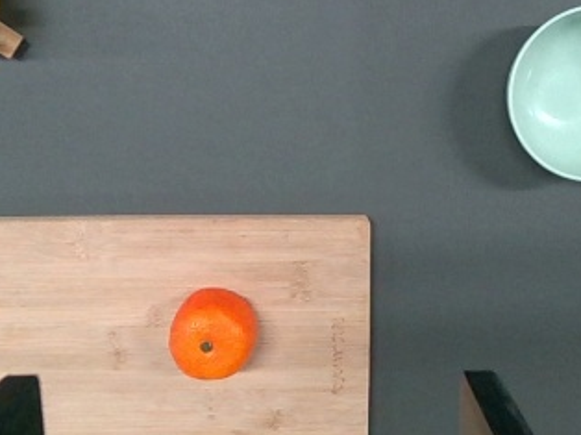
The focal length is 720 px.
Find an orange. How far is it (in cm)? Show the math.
Pixel: (211, 334)
Edges: (213, 287), (213, 380)
Size in pixels = 380 - 287 = 93 px
Physical size: about 7.2 cm
Depth = focal length * physical size / size in pixels = 720 * 7.2 / 93 = 55.7 cm
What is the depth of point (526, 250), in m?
0.61
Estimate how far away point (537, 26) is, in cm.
59.0
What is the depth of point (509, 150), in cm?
60.1
